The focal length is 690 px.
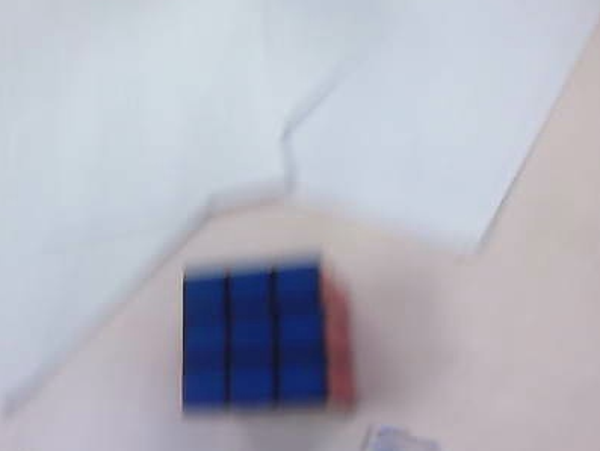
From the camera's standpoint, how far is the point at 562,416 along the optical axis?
0.937 ft

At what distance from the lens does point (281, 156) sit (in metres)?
0.357

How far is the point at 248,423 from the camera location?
315mm

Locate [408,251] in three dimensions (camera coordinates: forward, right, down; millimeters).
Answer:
(324, 51, 12)

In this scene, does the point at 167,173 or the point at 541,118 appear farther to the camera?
the point at 167,173

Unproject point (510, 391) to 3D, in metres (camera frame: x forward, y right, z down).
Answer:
(0.294, 0.087, 0.069)

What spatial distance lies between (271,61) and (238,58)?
21mm

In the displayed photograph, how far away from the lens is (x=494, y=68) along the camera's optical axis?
1.144 ft

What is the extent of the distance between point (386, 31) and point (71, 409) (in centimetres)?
25.5

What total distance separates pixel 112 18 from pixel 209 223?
160mm

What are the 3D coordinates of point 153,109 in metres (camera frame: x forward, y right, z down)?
(0.388, -0.084, -0.066)

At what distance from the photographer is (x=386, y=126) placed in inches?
13.80

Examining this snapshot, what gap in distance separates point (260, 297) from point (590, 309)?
0.140 meters

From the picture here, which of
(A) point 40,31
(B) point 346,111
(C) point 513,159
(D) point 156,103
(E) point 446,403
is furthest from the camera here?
(A) point 40,31

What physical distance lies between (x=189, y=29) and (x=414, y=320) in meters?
0.218

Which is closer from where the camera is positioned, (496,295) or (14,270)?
(496,295)

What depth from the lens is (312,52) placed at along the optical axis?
378 mm

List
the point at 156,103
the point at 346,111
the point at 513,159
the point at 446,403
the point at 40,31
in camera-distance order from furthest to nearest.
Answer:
the point at 40,31
the point at 156,103
the point at 346,111
the point at 513,159
the point at 446,403

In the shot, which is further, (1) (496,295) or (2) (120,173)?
(2) (120,173)

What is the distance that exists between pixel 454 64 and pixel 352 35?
0.191 ft

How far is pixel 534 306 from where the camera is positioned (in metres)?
0.303

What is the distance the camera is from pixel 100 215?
37.2 centimetres

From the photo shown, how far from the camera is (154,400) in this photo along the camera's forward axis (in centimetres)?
32.9
